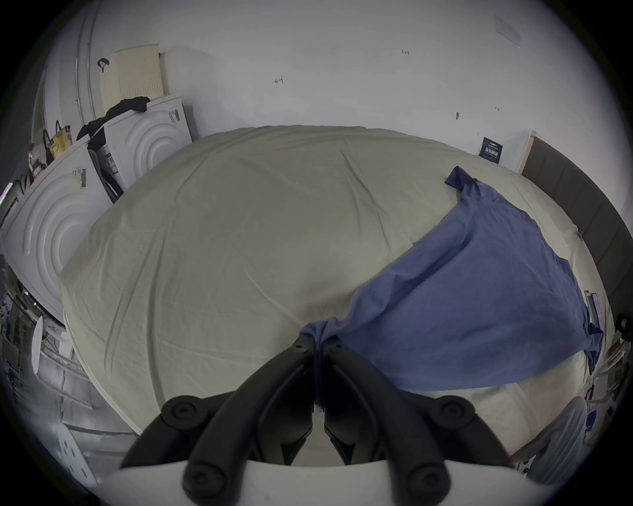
In this image, the depth of the spot at pixel (415, 314) is roughly 15.7 centimetres.
The distance between the lens and the spot at pixel (401, 223) is 26.8 centimetres.
From where the picture was taken, the spot at pixel (299, 291) is about 20.0 centimetres away.
From the viewpoint of this photo, the spot at pixel (255, 126) is 90.7 centimetres away.
Weighing the spot at pixel (405, 144) against the spot at pixel (423, 240) for camera distance, the nearer is the spot at pixel (423, 240).
The spot at pixel (474, 276) appears at a camera distance of 18.6 centimetres.
